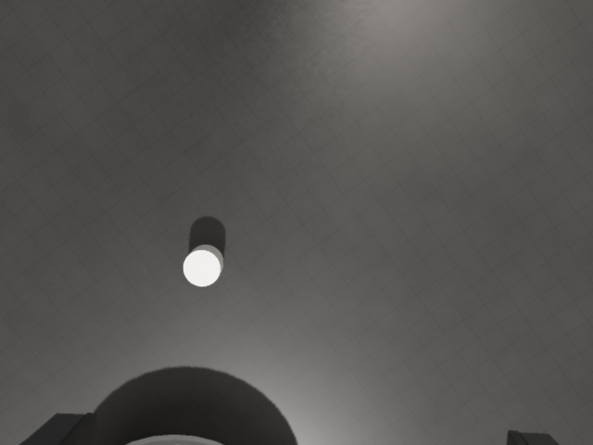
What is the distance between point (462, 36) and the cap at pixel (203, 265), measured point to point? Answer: 0.200 m
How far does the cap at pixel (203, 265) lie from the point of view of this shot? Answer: 0.378 m
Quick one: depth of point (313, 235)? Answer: 0.393 m
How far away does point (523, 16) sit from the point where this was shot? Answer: 0.374 m
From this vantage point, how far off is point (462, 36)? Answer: 0.375 m
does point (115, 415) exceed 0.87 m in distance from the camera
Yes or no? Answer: no
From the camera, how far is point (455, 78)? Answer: 0.379 m
